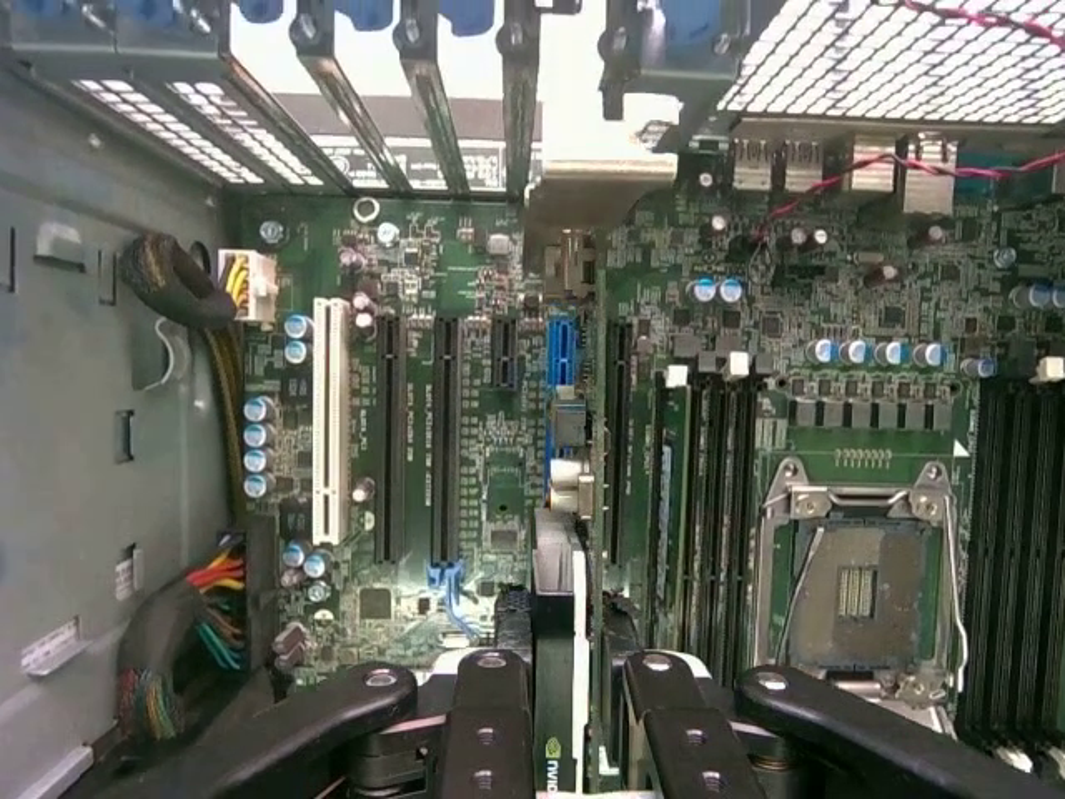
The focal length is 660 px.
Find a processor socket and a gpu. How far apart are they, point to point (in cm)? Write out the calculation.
Processor socket: at (866, 581), depth ≈ 24.8 cm
Gpu: at (559, 641), depth ≈ 13.0 cm
Offset in the image plane ≈ 12.4 cm
Depth offset = 24.8 − 13.0 = 11.8 cm
Total distance = √(offset in the image plane² + depth offset²) = √(12.4² + 11.8²) = 17.1 cm
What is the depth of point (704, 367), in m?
0.222
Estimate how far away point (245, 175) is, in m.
0.211
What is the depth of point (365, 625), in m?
0.245
